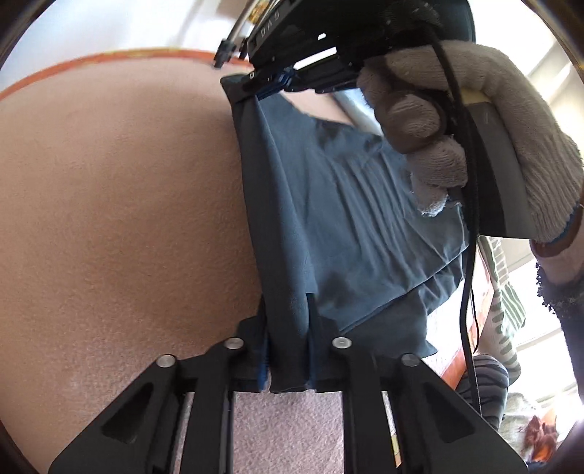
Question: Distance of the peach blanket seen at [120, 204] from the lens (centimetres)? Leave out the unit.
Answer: 12.6

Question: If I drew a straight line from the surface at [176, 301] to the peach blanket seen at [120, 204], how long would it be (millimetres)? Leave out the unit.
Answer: 82

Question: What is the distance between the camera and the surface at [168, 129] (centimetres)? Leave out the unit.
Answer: 16.9

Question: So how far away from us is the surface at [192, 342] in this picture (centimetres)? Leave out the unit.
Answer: 11.5

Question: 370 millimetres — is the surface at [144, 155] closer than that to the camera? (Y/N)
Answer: Y

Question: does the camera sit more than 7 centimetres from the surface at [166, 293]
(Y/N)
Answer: Y

